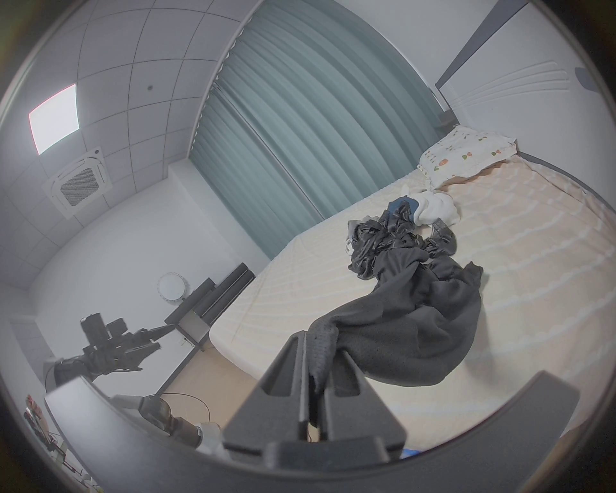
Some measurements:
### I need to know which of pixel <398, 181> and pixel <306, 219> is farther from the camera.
pixel <306, 219>

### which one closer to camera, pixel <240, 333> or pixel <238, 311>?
pixel <240, 333>

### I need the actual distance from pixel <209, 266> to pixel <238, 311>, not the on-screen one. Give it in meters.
2.21

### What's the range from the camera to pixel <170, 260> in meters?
2.41

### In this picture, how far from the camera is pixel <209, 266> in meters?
2.83

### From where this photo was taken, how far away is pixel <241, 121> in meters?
1.77

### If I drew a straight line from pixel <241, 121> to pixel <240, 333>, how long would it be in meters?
2.37

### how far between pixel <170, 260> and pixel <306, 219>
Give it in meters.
2.49

